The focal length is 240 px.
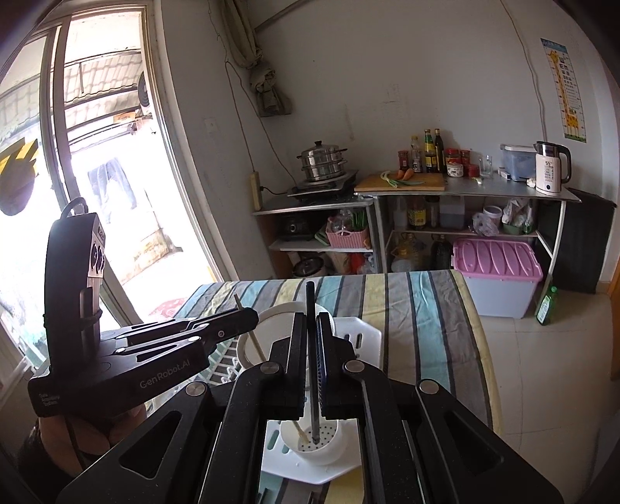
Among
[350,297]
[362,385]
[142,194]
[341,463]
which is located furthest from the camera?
[142,194]

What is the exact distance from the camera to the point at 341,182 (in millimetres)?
1168

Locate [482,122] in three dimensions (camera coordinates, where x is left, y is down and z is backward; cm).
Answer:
(-100.1, -79.0, -92.0)

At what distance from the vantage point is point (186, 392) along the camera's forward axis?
6.1 centimetres

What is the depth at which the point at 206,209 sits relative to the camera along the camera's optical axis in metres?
1.18

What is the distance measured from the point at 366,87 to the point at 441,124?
0.50m

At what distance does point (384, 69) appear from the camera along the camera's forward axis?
1034mm

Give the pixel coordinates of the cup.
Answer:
[315, 446]

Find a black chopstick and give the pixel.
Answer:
(311, 318)

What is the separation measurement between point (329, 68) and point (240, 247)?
129.0cm

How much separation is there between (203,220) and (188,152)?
1.277 feet

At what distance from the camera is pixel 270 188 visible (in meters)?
1.54

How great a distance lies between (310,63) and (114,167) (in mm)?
2258

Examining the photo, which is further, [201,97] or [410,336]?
[201,97]

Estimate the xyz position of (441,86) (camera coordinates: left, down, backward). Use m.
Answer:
(-0.769, -1.001, -0.934)

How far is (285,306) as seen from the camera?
0.40m

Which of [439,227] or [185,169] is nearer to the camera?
[185,169]

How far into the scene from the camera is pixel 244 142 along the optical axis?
4.245 feet

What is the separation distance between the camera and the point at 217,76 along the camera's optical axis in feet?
3.37
